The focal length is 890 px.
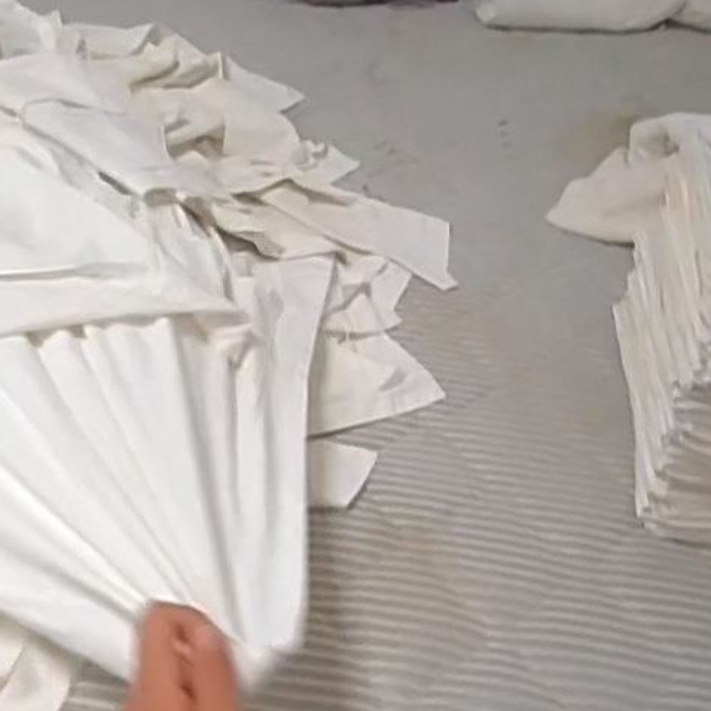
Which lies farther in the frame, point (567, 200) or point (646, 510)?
point (567, 200)

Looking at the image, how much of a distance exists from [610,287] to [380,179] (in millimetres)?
363

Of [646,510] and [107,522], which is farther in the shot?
[646,510]

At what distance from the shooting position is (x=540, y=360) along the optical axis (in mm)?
941

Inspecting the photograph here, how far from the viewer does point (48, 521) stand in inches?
24.16

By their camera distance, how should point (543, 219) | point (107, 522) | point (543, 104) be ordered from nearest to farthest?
point (107, 522) < point (543, 219) < point (543, 104)

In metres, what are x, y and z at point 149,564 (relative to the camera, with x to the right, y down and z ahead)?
(-0.129, 0.131, 0.584)

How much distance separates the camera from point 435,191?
46.56 inches

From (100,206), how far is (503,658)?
518 millimetres

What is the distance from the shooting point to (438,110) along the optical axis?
133.5cm

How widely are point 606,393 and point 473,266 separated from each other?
235 mm

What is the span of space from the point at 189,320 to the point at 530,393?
354 millimetres

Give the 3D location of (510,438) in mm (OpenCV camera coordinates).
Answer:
(153, 80, 873)

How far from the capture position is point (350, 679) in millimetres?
646

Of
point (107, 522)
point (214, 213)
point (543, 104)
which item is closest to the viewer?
point (107, 522)

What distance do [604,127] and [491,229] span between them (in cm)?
32.3

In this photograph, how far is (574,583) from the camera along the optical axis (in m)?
0.739

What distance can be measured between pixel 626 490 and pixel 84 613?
480mm

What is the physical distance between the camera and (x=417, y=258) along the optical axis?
3.441 ft

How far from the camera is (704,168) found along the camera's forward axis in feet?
2.508

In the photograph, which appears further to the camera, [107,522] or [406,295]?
[406,295]

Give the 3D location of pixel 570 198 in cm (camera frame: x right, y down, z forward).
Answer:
(28.1, -20.5, 113.6)

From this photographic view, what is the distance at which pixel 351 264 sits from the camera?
1.020m
